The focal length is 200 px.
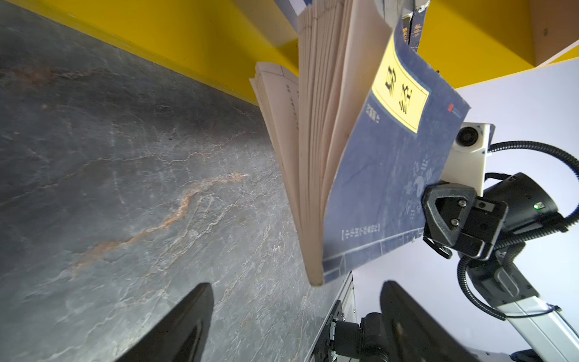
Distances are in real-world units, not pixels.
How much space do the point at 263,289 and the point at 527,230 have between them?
348 mm

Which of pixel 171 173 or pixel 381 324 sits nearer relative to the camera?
pixel 171 173

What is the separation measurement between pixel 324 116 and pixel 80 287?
0.167m

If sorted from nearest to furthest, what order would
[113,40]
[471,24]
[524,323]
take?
[113,40] < [524,323] < [471,24]

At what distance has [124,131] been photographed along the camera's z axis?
148 mm

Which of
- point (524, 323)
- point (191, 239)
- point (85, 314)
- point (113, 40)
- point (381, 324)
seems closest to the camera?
point (85, 314)

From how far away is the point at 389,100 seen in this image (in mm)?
130

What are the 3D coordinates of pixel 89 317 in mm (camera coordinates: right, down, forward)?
(-122, 78, 122)

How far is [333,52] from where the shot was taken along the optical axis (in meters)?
0.097

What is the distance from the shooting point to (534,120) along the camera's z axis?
0.577 m

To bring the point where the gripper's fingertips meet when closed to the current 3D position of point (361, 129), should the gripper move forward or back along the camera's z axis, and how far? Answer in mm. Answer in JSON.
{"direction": "forward", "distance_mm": 18}

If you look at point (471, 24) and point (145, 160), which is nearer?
point (145, 160)

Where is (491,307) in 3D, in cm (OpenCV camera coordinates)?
(29.5, 18.0, 30.3)

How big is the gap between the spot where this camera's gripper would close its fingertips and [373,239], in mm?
70

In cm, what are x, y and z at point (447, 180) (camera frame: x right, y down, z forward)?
(19.2, 0.3, 25.2)

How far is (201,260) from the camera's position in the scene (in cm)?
19.3

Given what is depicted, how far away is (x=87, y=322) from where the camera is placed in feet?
0.396

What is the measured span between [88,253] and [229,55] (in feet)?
0.740

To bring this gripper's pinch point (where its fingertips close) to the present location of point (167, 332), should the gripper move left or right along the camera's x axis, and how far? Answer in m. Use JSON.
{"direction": "left", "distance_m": 0.039}

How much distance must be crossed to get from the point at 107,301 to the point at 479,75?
0.548 metres

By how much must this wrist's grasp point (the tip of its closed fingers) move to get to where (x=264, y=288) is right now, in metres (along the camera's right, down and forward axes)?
(-0.038, 0.089, 0.182)

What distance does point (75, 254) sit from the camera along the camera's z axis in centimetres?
11.9

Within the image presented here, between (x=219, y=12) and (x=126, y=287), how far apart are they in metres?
0.272

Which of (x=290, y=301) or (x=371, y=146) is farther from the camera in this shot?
(x=290, y=301)

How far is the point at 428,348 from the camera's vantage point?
0.062m

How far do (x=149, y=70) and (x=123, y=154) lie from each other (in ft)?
0.238

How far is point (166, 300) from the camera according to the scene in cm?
16.2
